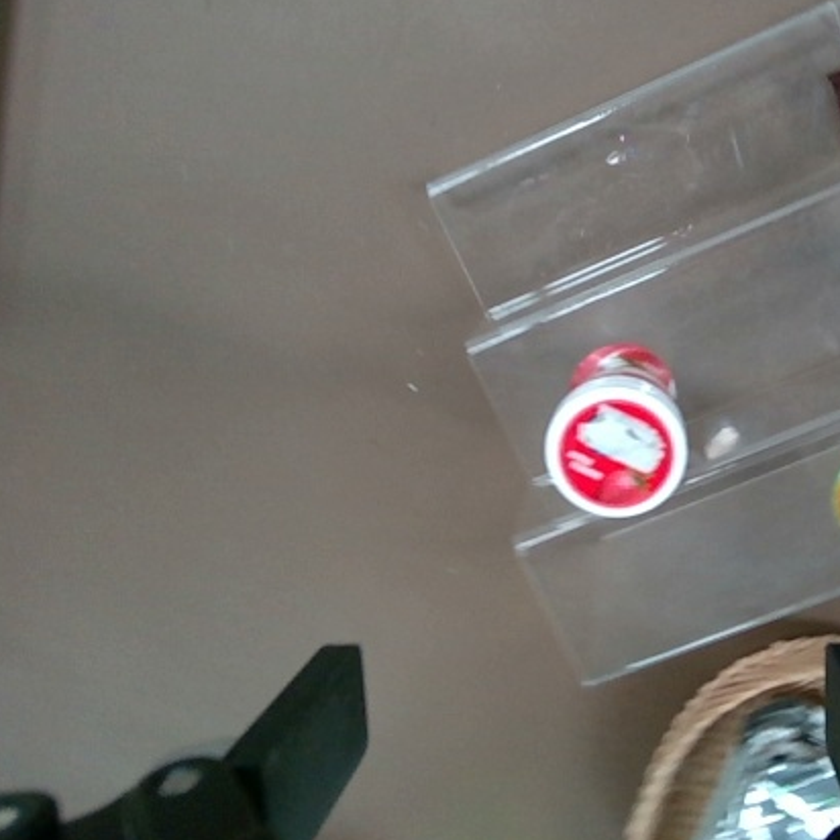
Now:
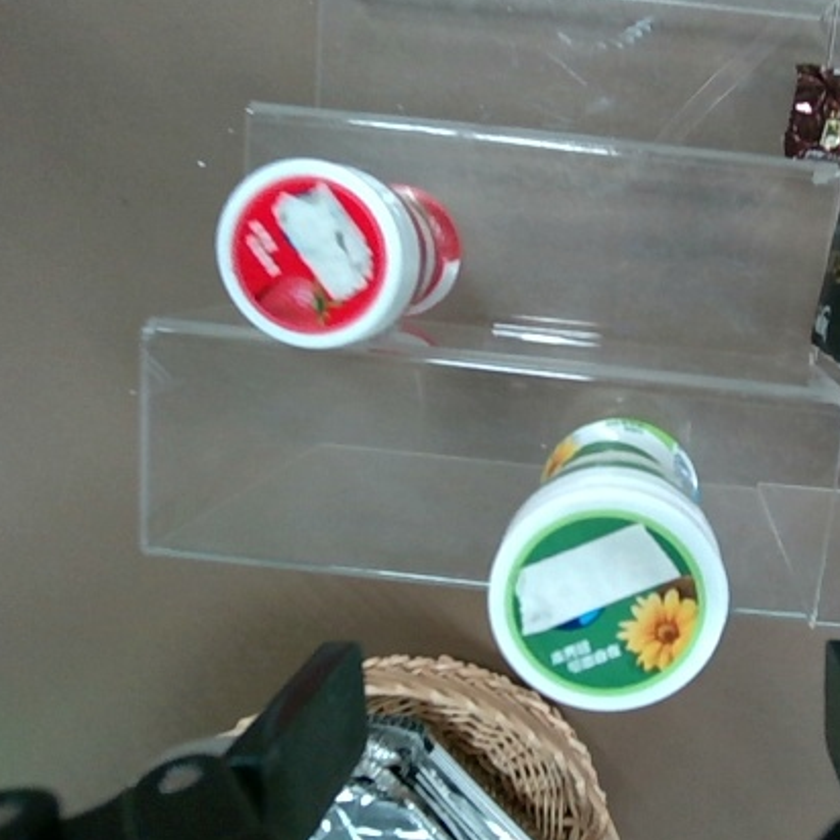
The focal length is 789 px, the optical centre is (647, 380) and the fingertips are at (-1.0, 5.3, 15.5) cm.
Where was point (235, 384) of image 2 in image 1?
[594, 554]
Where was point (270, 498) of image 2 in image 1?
[652, 613]
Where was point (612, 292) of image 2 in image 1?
[790, 339]
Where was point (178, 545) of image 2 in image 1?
[605, 671]
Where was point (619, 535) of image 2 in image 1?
out of view
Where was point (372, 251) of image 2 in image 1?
[656, 430]
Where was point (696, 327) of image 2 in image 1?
out of view
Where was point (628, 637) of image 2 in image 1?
out of view
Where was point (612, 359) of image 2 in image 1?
[835, 400]
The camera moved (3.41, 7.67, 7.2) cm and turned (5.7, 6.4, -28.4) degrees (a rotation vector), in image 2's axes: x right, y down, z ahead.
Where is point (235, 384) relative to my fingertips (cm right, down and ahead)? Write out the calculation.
Match in image 1: (594, 554)
Lens distortion: small
Without the rotation = (594, 554) rotated by (-5.7, -6.4, 28.4) degrees = (405, 569)
Parallax in y = 569 - 384 = 185 px
Pixels from centre = 569 - 380 = 189 px
Depth = (focal length * move down - pixels from centre * move ahead) / parallax = (789 * 7.67 - 189 * 7.2) / 185 = (6051.63 - 1360.8) / 185 = 4690.83 / 185 = 25.4 cm
Right of the camera = (x - centre x) * depth / focal length = (235 - 647) * 25.4 / 789 = -13.3 cm
Down from the camera = (y - centre y) * depth / focal length = (384 - 380) * 25.4 / 789 = 0.1 cm
From the fingertips = (right, down, depth) - fingertips = (-13.3, 0.1, 25.4) - (-1.0, 5.3, 15.5) = (-12.3, -5.2, 9.9) cm
If I closed now, would that point be between the fingertips? no
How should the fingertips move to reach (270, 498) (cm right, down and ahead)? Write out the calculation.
Match in image 1: (652, 613)
Lens distortion: small
Without the rotation = (652, 613) rotated by (-5.7, -6.4, 28.4) degrees = (429, 653)
Parallax in x = 429 - 270 = 159 px
Pixels from centre = 429 - 647 = -218 px
Depth = (focal length * move right - pixels from centre * move ahead) / parallax = (789 * 3.41 - (-218) * 7.2) / 159 = (2690.49 - (-1569.6)) / 159 = 4260.09 / 159 = 26.8 cm
Right of the camera = (x - centre x) * depth / focal length = (270 - 647) * 26.8 / 789 = -12.8 cm
Down from the camera = (y - centre y) * depth / focal length = (498 - 380) * 26.8 / 789 = 4.0 cm
From the fingertips = (right, down, depth) - fingertips = (-12.8, 4.0, 26.8) - (-1.0, 5.3, 15.5) = (-11.8, -1.3, 11.3) cm
If I closed now, would that point be between the fingertips? no
